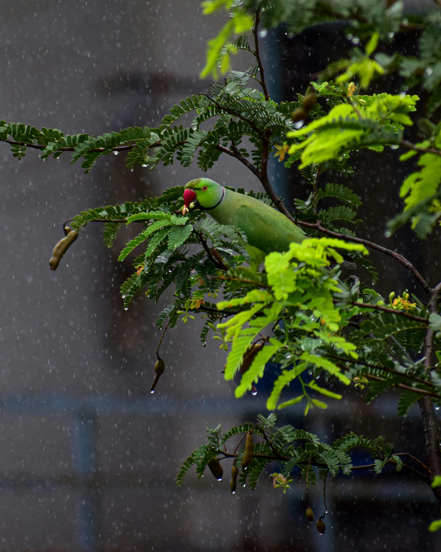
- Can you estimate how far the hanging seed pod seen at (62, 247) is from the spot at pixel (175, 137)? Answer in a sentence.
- It comes to 0.190 meters.
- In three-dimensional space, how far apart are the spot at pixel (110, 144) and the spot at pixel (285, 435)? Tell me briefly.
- Best guess: 0.460 meters.
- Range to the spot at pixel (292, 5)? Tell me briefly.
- Approximately 0.637 meters.
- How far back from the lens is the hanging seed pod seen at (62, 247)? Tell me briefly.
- 0.916 meters from the camera.
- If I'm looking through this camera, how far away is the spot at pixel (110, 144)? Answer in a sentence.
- Its depth is about 0.950 meters.
